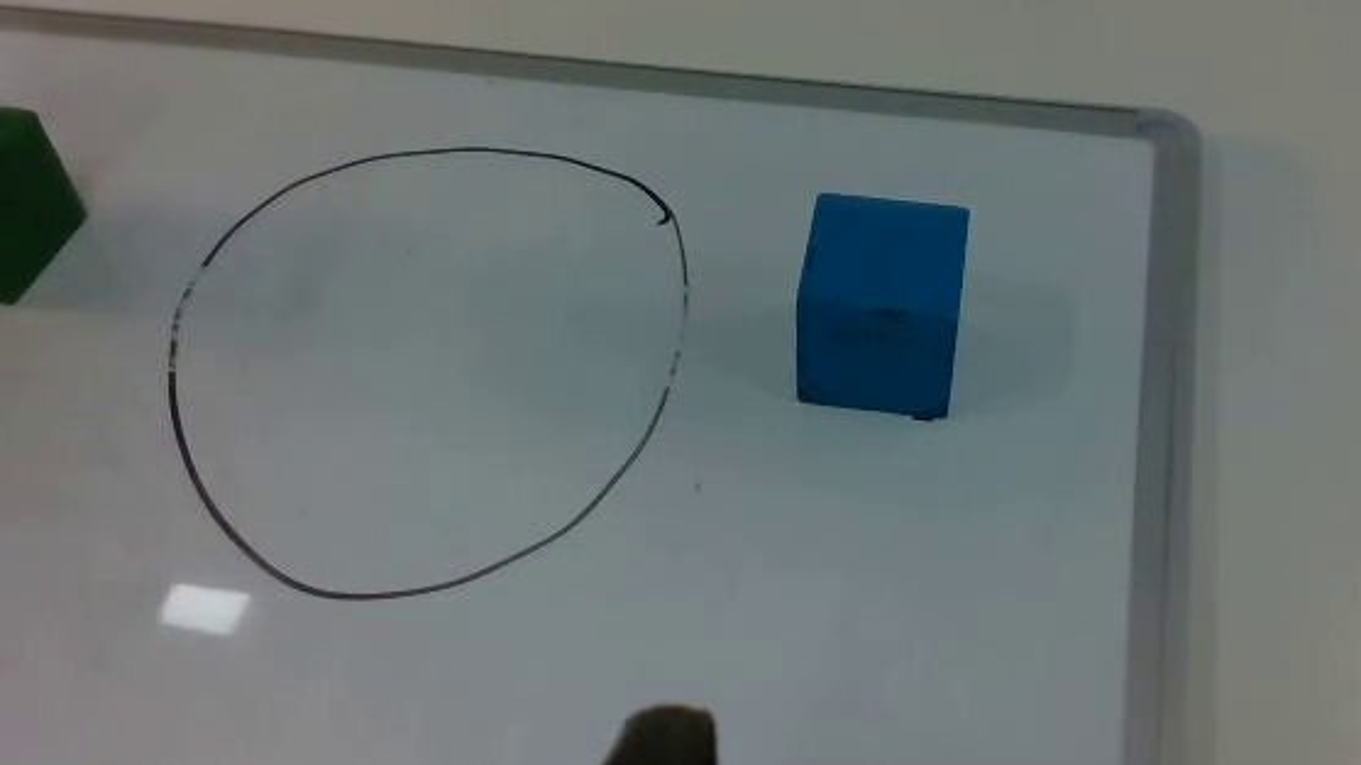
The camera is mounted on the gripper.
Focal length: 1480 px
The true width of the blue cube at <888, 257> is 4.8 cm.
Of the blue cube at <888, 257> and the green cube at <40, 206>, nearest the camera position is the blue cube.
